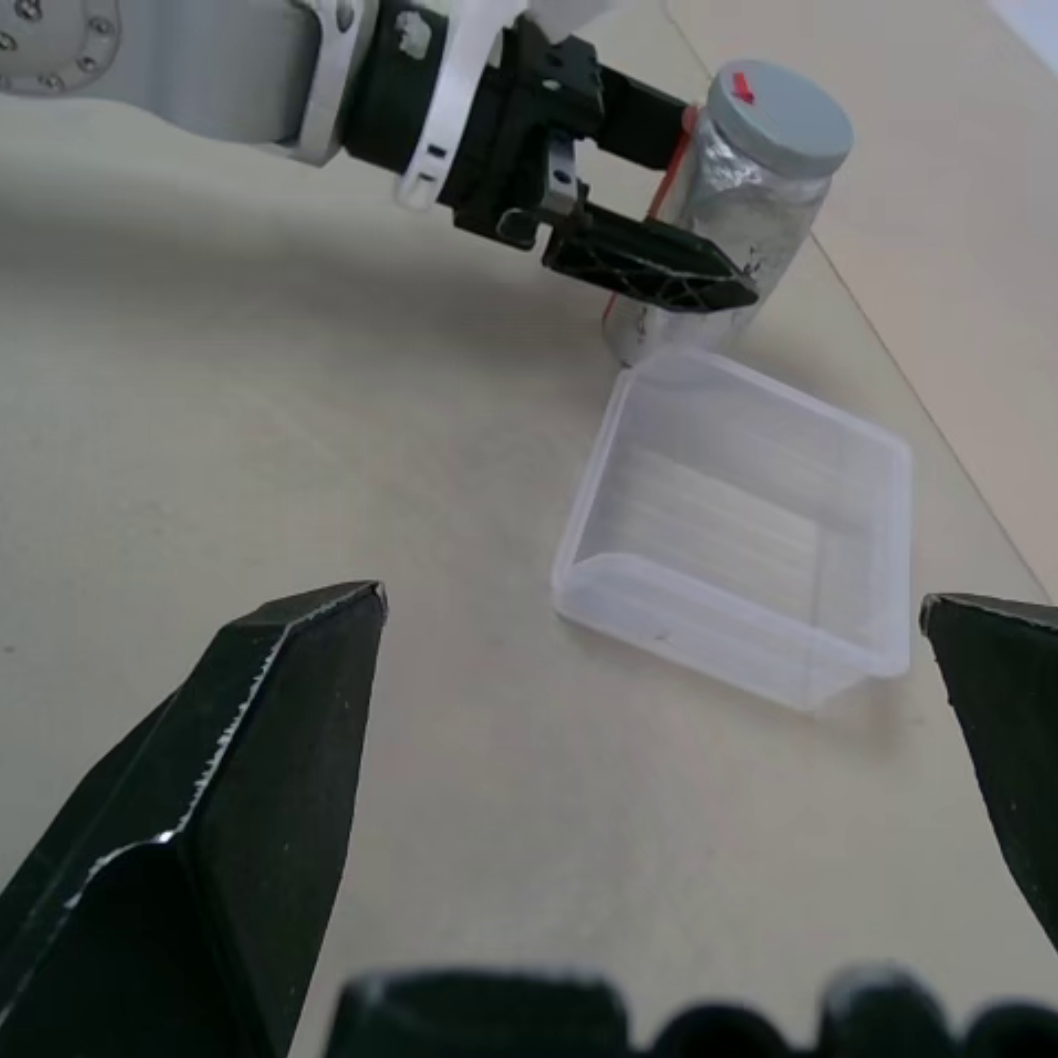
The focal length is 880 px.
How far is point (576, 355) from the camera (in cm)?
34.5
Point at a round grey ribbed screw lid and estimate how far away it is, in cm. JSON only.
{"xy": [771, 111], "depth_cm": 27.8}
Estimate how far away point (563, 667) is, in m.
0.261
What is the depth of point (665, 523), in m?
0.305
